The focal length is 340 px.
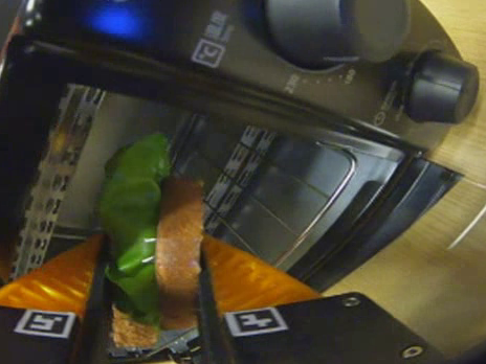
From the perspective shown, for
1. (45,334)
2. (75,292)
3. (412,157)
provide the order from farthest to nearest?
(412,157)
(75,292)
(45,334)

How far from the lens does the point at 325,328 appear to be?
80mm

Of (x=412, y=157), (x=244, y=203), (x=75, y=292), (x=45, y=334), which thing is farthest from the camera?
(x=244, y=203)

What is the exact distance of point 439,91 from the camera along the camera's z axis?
104 millimetres

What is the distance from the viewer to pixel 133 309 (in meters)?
0.117

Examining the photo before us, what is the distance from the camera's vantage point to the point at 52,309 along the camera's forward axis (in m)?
0.083

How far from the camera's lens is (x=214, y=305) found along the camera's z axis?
9.7 cm

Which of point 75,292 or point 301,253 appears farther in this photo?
point 301,253

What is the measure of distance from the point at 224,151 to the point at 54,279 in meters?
0.164

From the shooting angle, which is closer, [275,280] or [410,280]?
[275,280]

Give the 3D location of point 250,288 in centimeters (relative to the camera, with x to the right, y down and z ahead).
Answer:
(0.4, 4.0, 10.7)

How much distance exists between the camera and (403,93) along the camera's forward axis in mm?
112

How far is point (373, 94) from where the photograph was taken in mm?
104

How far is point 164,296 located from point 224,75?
0.292ft

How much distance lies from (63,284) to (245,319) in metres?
0.058

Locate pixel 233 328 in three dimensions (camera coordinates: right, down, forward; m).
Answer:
(0.000, 0.042, 0.079)

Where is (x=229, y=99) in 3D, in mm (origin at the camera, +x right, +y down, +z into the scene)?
(-3, -24, 85)

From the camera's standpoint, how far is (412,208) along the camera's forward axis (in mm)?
155

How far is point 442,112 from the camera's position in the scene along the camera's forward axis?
0.361 feet

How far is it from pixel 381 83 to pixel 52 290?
0.128m

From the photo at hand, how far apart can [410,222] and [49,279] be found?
160mm

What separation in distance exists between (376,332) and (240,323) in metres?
0.036

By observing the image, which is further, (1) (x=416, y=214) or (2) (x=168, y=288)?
(1) (x=416, y=214)
